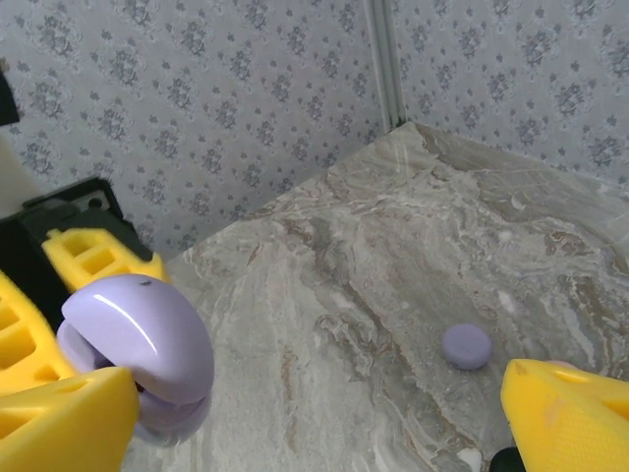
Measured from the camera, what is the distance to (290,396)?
42.1 cm

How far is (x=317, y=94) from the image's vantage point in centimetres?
76.0

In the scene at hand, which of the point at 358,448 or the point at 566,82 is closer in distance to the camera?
the point at 358,448

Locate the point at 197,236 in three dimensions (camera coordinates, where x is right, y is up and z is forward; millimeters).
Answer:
(-235, -2, 754)

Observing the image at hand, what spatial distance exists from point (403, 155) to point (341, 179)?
4.97 inches

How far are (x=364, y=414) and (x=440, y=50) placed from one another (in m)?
0.61

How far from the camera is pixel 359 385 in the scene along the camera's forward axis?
0.41 metres

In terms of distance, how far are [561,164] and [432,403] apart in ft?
1.47

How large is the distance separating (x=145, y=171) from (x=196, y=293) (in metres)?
0.23

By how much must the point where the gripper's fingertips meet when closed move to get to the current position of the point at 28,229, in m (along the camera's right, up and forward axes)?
(-0.101, 0.038, 0.038)

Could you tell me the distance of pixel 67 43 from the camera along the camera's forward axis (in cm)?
52.2

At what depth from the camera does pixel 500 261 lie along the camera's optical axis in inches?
18.96

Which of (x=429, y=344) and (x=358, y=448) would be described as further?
(x=429, y=344)

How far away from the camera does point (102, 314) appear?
88mm

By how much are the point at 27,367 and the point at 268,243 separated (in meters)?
0.54

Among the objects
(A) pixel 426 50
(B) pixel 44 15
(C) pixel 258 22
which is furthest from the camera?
(A) pixel 426 50

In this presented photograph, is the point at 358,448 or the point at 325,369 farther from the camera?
the point at 325,369

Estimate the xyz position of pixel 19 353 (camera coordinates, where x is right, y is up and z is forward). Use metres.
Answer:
(-0.080, -0.032, 0.102)

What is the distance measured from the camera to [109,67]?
0.56m

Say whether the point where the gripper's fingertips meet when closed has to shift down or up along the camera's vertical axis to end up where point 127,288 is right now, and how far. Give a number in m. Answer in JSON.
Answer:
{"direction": "up", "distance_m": 0.023}

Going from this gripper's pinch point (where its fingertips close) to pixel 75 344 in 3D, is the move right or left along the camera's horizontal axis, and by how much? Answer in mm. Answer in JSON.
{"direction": "left", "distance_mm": 60}

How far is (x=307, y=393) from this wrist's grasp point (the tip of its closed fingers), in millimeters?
352

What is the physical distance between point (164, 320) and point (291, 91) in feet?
2.30

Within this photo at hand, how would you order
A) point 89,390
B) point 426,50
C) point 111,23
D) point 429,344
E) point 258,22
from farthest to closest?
point 426,50 → point 258,22 → point 111,23 → point 429,344 → point 89,390

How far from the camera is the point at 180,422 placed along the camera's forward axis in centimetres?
9.5

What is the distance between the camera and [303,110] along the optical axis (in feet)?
2.49

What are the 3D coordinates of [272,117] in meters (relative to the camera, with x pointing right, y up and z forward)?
(-0.083, 0.224, 0.730)
